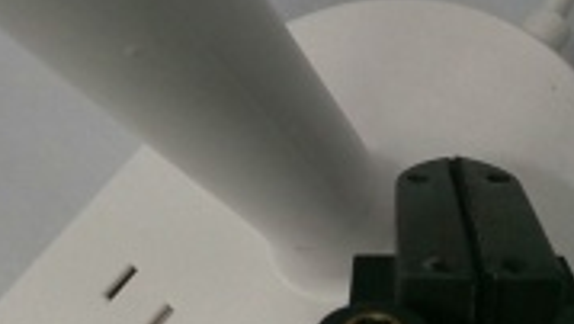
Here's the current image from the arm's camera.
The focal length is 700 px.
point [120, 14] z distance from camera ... 0.064 meters.
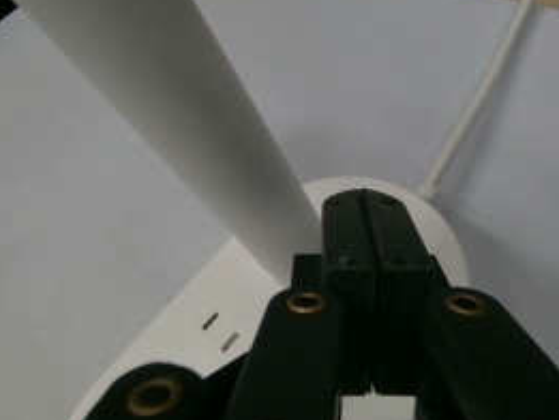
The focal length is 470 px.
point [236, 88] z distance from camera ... 0.088 meters.
